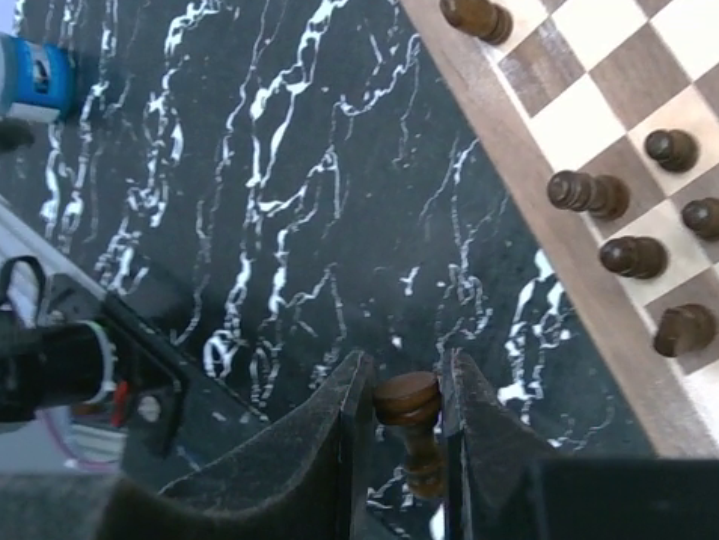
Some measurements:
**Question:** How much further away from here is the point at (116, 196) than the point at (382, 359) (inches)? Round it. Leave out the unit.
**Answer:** 7

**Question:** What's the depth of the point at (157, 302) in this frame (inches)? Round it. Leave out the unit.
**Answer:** 20

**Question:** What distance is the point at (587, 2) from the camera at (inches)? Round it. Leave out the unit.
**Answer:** 10

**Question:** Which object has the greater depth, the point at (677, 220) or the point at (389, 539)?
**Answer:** point at (389, 539)

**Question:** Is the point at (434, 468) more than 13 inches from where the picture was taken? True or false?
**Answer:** false

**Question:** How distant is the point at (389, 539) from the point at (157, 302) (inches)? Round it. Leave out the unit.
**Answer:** 10

